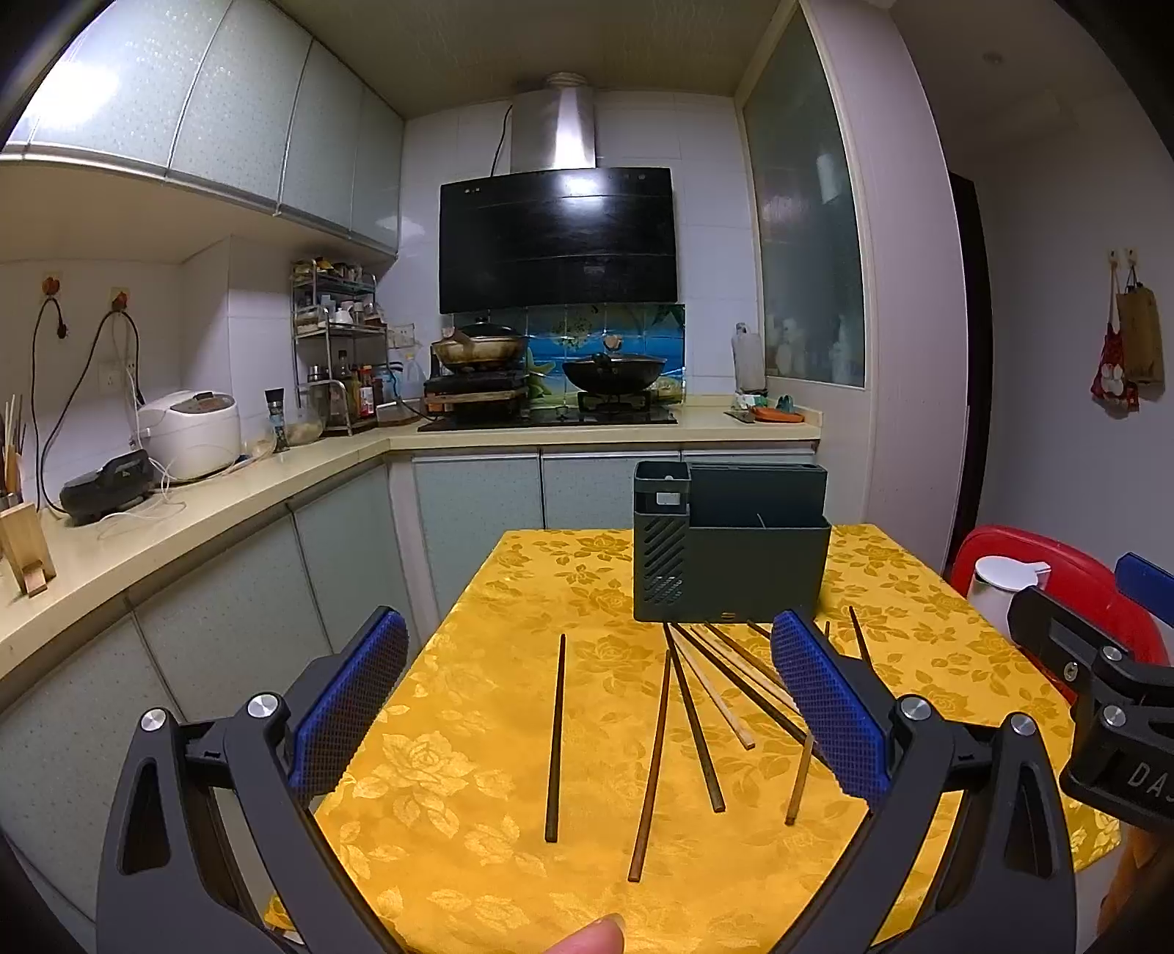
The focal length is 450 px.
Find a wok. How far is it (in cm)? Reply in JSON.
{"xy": [609, 376], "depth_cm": 125.4}
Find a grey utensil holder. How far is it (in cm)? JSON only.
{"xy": [731, 541], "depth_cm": 43.6}
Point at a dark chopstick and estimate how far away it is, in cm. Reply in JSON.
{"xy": [690, 710], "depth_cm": 33.6}
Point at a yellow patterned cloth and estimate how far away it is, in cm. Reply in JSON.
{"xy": [434, 820], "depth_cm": 23.0}
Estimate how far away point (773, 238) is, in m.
1.31
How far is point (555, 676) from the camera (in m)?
0.39
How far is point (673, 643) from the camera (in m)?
0.43
